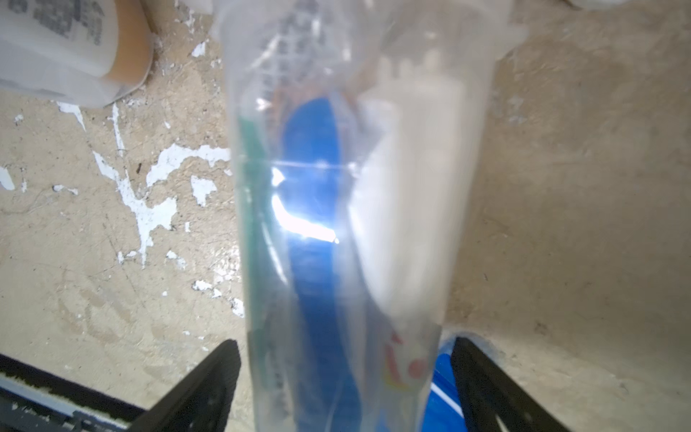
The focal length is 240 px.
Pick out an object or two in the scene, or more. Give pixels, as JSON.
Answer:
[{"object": "blue toothbrush", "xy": [318, 262]}, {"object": "white tube", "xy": [407, 209]}]

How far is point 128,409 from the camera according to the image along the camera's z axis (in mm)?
173

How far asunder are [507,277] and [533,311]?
0.072 ft

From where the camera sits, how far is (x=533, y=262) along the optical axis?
0.122 metres

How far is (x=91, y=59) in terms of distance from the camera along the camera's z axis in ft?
0.360

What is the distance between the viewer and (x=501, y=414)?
0.068m

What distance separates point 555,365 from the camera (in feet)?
0.419

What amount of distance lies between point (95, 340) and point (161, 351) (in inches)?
1.98

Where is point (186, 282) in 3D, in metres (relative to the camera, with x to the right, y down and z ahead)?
(-0.098, 0.039, 0.151)

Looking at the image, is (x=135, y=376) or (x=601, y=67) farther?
(x=135, y=376)

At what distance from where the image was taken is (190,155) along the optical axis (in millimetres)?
139

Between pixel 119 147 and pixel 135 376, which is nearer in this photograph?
pixel 119 147

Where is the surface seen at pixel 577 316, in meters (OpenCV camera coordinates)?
(0.118, 0.048, 0.123)

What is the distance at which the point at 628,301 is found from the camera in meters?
0.119

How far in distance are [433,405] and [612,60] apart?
0.175m

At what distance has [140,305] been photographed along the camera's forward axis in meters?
0.158

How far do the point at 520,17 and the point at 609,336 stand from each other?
0.151 metres
